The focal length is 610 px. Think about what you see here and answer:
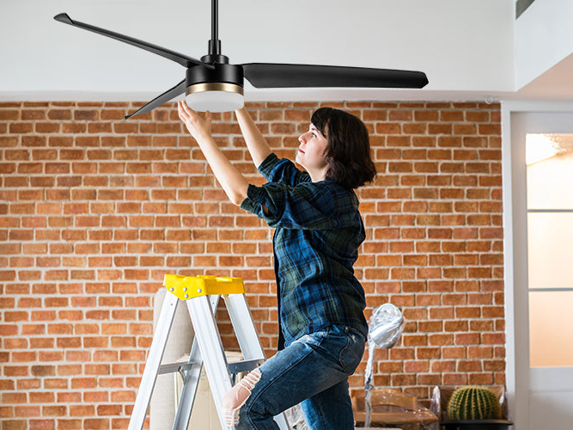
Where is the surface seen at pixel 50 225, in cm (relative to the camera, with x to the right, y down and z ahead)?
(-129, 6, 335)

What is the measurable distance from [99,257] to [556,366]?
2.62 m

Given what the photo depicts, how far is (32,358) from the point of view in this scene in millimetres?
3306

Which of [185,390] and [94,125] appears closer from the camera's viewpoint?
[185,390]

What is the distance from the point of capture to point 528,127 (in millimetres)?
3478

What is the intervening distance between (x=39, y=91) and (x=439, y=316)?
2.43 meters

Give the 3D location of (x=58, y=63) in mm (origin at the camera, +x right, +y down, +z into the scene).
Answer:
(-1157, -771, 3117)

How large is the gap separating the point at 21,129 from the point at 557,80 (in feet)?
9.28

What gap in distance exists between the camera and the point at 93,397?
3.30 metres

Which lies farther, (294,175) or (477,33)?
(477,33)

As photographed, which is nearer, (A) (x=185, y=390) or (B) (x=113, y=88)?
(A) (x=185, y=390)

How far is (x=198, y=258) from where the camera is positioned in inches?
132

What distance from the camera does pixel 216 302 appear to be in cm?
211

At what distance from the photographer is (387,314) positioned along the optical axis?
113 inches

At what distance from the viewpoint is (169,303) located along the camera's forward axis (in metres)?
1.91

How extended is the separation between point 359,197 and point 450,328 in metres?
0.88

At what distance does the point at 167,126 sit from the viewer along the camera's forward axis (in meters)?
3.39

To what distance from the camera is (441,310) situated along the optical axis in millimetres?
3377

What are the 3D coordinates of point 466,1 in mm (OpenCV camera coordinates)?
(930, -1101, 3132)

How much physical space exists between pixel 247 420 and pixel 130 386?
6.45 feet

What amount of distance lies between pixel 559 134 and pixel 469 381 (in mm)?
1503
